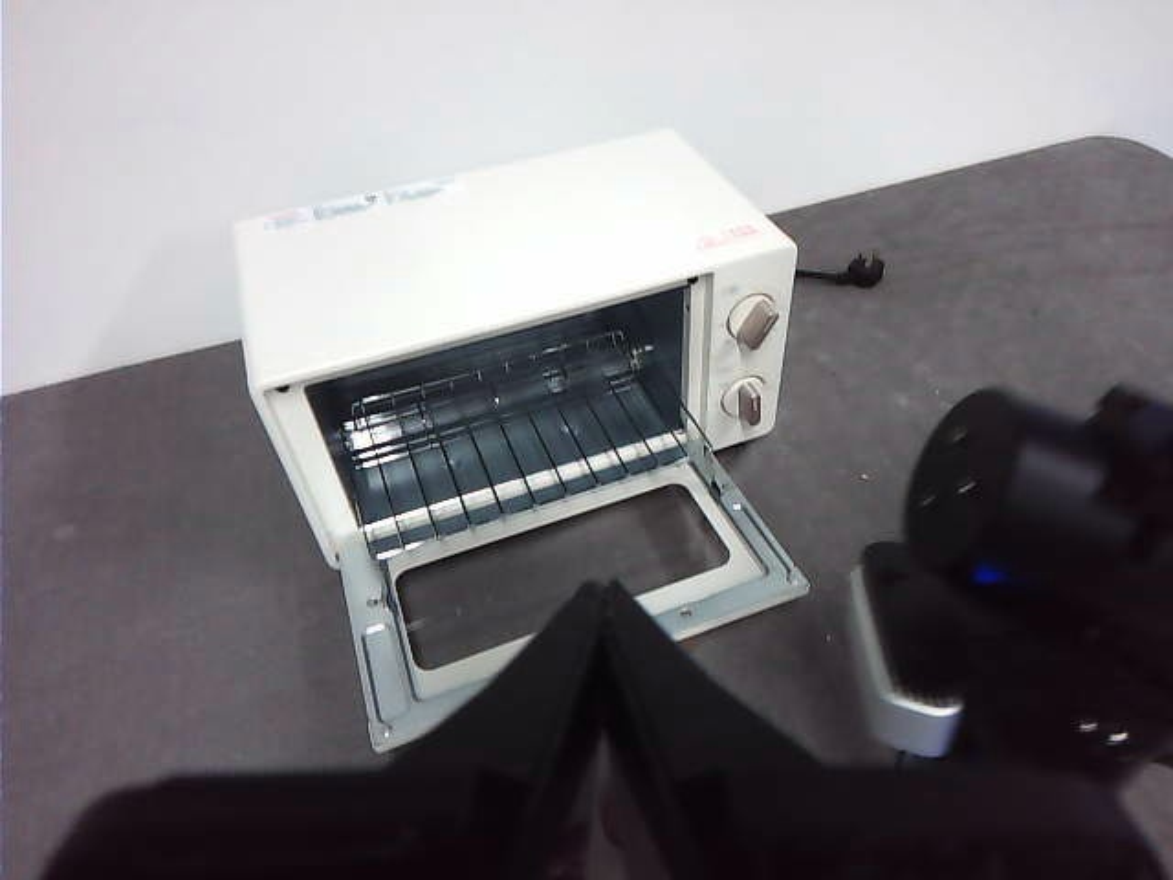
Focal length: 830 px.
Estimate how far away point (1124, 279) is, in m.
0.85
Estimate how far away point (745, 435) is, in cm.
67.0
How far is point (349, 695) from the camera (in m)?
0.56
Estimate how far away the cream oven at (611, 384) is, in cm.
56.7
